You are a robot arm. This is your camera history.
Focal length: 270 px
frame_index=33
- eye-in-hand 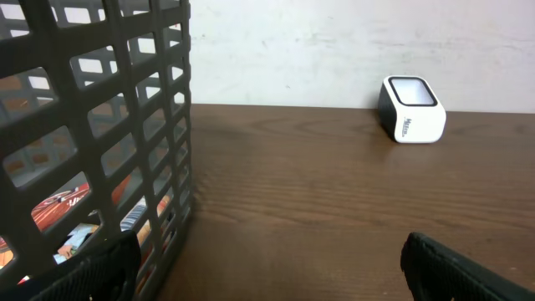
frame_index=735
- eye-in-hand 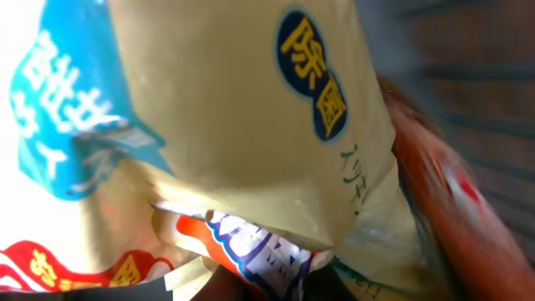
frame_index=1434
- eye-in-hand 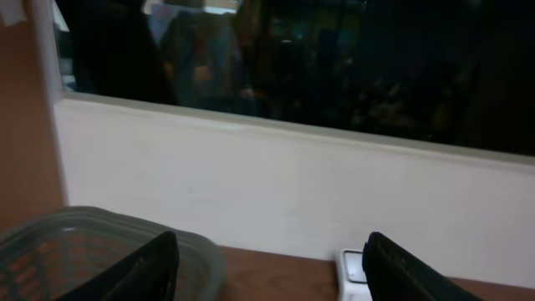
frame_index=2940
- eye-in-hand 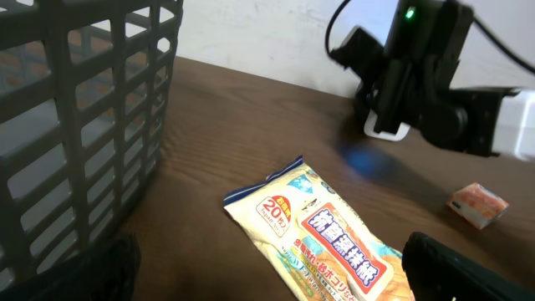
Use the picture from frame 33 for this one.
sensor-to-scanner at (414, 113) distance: 45 cm
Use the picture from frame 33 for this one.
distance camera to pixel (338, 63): 56 cm
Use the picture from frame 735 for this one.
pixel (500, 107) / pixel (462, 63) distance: 3 cm
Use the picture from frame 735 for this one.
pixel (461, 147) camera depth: 17 cm
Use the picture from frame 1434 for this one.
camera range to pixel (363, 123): 72 cm
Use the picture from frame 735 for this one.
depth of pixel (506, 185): 17 cm
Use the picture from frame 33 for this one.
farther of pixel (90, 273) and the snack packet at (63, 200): the snack packet at (63, 200)
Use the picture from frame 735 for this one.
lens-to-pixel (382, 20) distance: 14 cm
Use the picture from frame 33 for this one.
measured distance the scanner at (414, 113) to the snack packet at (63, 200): 48 cm
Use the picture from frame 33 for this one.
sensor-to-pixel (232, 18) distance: 52 cm
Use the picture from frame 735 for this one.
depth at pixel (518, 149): 14 cm
